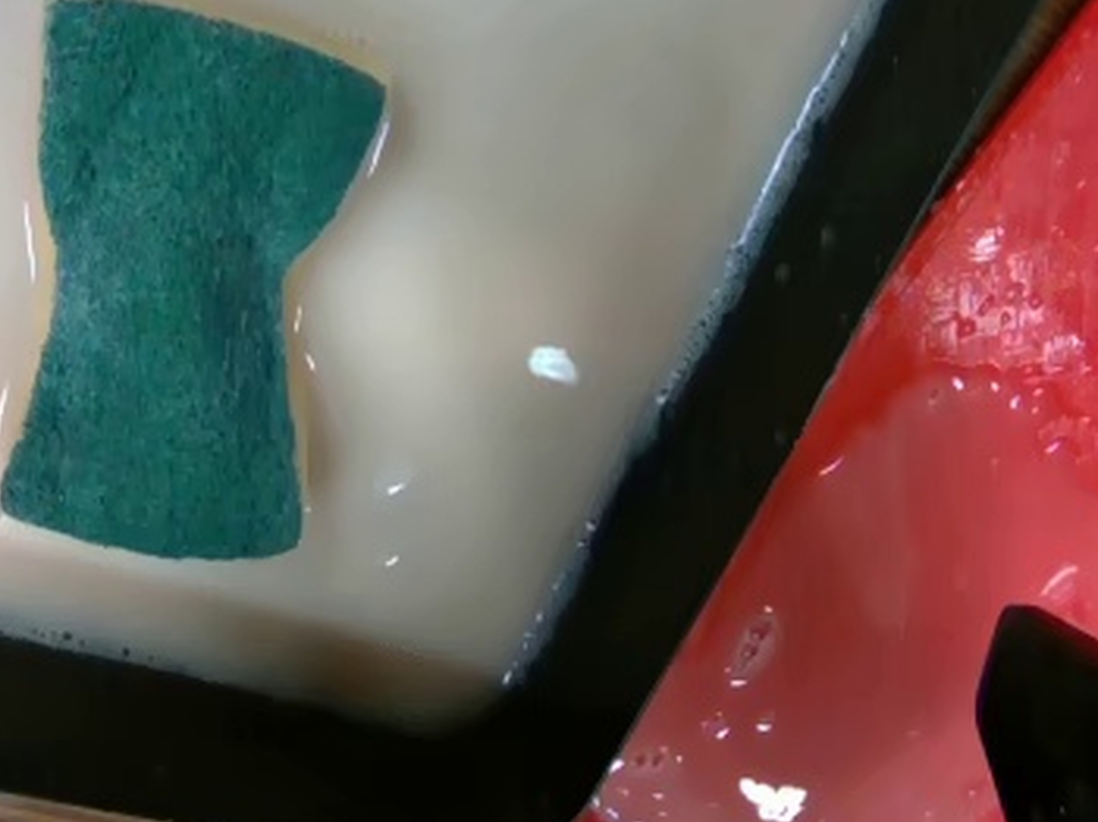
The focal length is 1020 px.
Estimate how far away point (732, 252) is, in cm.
21.3
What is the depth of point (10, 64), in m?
0.170
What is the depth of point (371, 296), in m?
0.197
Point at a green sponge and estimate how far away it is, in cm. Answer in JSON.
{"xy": [205, 117], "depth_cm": 17.9}
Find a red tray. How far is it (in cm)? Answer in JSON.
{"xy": [1096, 428], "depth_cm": 26.0}
